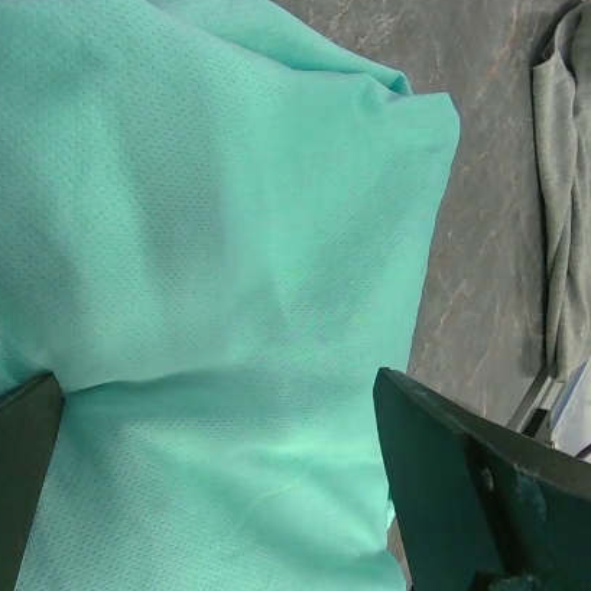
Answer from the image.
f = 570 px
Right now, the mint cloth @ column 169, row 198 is five centimetres from the gripper tips.
